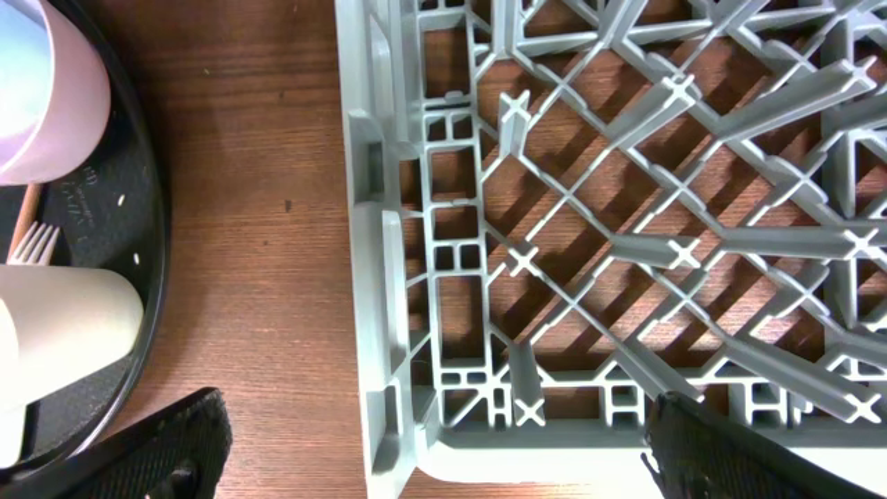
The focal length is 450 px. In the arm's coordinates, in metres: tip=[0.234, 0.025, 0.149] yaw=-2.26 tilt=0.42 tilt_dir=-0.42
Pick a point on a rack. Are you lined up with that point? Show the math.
Rack: pixel (402, 277)
Where the gripper would land: (475, 304)
Gap right in the picture ≈ -0.028 m
Gap up in the picture ≈ 0.020 m
Picture right, in the arm's axes = (cos(yaw), sin(yaw)) = (cos(-2.26), sin(-2.26)) = (-0.636, -0.772)
Picture up, in the arm's axes = (-sin(yaw), cos(yaw)) = (0.772, -0.636)
Move = gap right × picture right + gap up × picture up = -0.028 × (-0.636, -0.772) + 0.020 × (0.772, -0.636) = (0.033, 0.009) m
New position = tip + move = (0.234, 0.025) + (0.033, 0.009) = (0.267, 0.034) m
Length of the move = √(0.033² + 0.009²) = 0.034 m
Lined up (within 0.02 m)? 0.034 ≥ 0.02, so no
